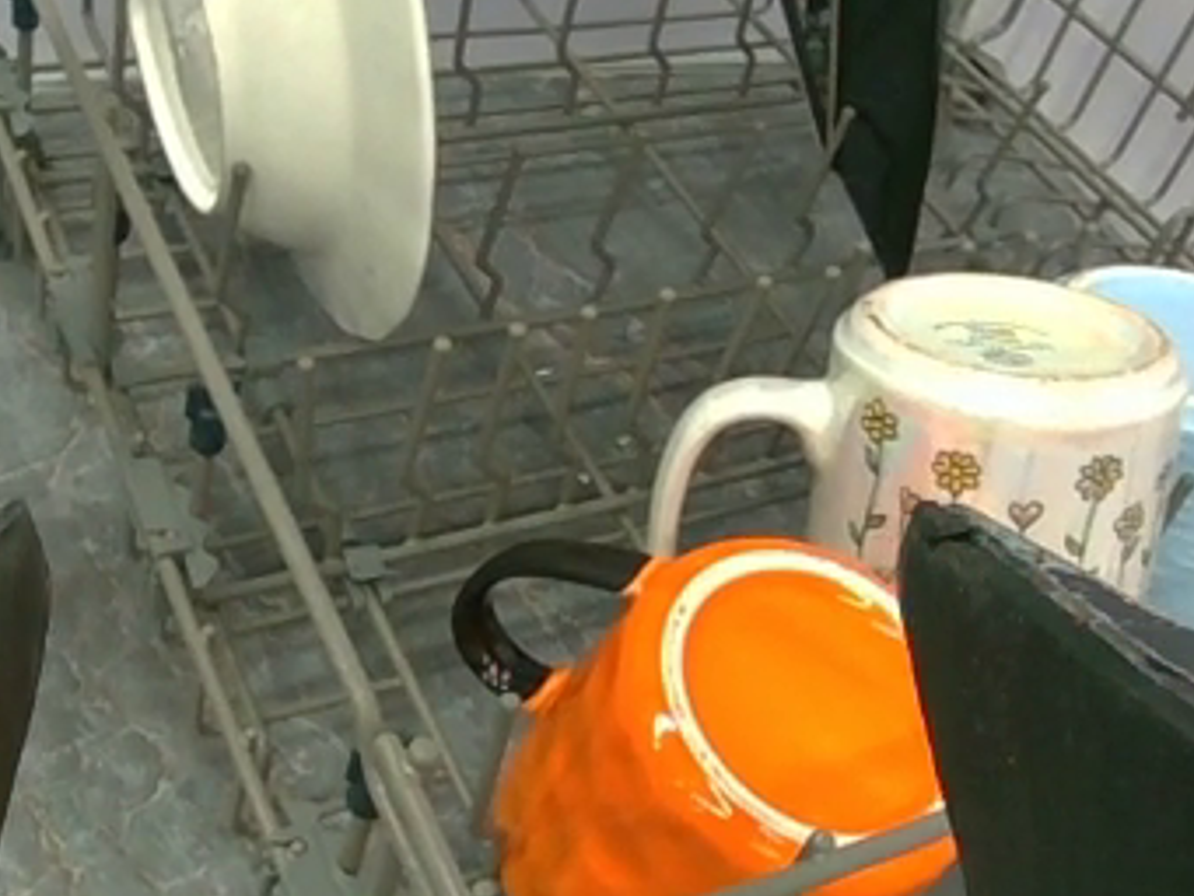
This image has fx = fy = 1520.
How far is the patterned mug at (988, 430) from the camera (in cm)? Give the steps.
Physical span ≈ 11.3 cm
Edge pixels: (696, 402), (1173, 448)
Span in the image = sqrt((1173 - 696)^2 + (448 - 402)^2) = 479 px
Depth = focal length * physical span / span in the image = 1520 * 11.3 / 479 = 35.9 cm
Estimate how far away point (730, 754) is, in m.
0.297
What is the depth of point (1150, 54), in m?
0.661
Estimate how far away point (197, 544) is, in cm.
36.6
